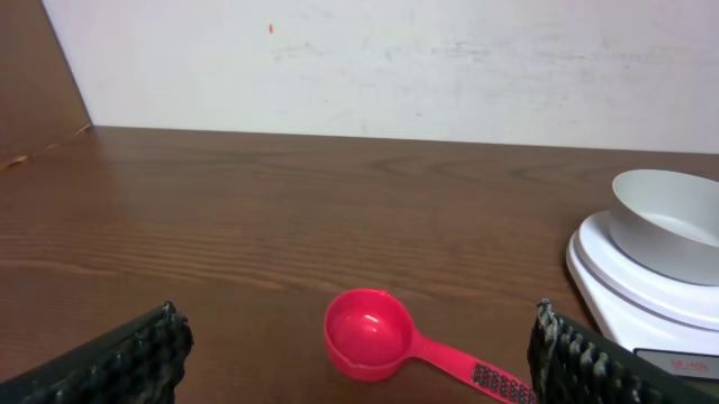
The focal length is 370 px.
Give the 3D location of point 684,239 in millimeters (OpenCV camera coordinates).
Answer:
(231, 27, 260)

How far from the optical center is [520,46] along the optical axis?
20.88 inches

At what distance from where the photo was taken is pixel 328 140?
1.984 feet

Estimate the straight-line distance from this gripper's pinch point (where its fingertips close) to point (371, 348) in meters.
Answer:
0.194

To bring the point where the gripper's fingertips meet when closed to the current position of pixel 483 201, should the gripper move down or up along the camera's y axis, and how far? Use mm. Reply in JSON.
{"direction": "up", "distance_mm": 35}

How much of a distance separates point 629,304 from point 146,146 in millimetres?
655

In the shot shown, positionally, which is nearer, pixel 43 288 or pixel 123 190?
pixel 43 288

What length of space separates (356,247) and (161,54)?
0.471 m

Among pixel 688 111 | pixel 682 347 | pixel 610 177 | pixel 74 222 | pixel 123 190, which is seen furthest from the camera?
pixel 688 111

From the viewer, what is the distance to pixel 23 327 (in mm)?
288

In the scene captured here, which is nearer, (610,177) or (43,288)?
(43,288)

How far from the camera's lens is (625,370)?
0.217 ft

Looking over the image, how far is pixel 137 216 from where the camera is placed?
1.377 feet

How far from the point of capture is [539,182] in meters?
0.499

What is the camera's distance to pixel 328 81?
580mm

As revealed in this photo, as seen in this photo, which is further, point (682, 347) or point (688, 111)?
point (688, 111)

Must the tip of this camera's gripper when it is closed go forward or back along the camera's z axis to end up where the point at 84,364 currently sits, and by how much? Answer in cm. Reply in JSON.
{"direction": "back", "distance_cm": 3.2}

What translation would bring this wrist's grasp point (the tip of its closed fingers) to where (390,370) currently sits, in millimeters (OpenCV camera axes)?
(19, 79, 147)

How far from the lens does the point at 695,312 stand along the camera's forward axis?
0.271 metres

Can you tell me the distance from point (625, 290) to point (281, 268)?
0.292 metres

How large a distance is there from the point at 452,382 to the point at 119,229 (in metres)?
0.371

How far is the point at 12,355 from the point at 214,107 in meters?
0.445

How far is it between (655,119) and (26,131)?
96.6 centimetres

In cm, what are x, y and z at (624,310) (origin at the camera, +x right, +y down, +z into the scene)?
(20.2, 8.4, 27.9)

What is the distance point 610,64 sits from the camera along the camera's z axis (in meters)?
0.533

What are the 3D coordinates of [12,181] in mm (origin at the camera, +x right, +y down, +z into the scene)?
(-468, -28, 484)

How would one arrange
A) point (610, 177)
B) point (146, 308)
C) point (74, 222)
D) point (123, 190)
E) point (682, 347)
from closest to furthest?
1. point (682, 347)
2. point (146, 308)
3. point (74, 222)
4. point (123, 190)
5. point (610, 177)
